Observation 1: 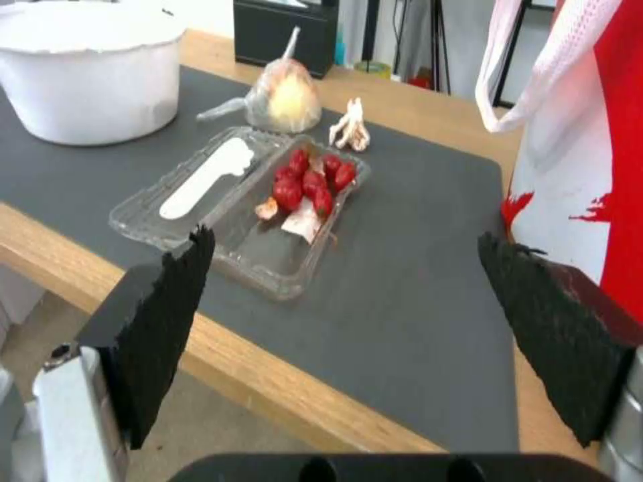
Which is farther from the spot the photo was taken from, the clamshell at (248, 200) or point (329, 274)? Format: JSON {"answer": "clamshell at (248, 200)"}
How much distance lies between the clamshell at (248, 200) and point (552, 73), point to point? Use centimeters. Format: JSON {"answer_cm": 28.1}
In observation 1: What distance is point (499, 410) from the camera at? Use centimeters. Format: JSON {"answer_cm": 23.5}
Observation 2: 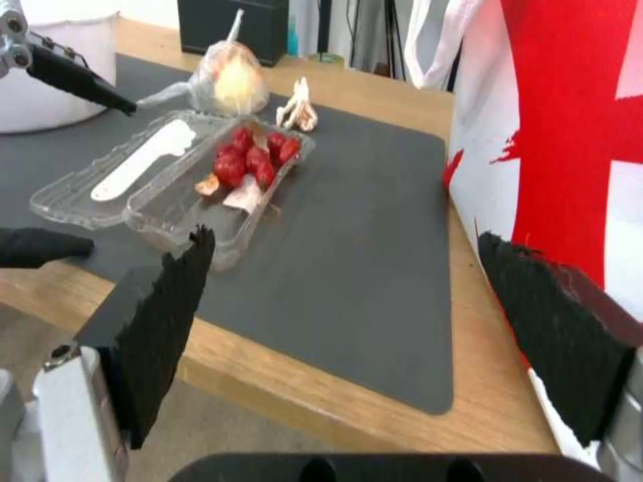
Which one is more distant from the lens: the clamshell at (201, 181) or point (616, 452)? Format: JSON {"answer": "clamshell at (201, 181)"}
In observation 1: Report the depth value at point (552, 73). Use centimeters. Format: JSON {"answer_cm": 18.6}
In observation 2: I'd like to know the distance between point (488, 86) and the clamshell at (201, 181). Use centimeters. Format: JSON {"answer_cm": 28.0}
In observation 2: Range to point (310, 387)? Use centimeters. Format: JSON {"answer_cm": 21.6}
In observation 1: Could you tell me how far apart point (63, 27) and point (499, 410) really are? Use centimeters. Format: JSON {"answer_cm": 65.0}
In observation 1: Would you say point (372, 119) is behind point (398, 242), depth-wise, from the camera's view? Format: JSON {"answer": true}
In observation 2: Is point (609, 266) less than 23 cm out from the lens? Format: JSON {"answer": true}
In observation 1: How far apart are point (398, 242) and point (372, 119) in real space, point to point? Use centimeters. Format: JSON {"answer_cm": 27.9}
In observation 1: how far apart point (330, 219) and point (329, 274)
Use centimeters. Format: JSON {"answer_cm": 5.8}
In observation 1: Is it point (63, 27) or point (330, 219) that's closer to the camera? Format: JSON {"answer": "point (330, 219)"}
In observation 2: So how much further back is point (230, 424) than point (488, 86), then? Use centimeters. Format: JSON {"answer_cm": 71.4}
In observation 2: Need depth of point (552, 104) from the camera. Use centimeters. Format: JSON {"answer_cm": 17.0}
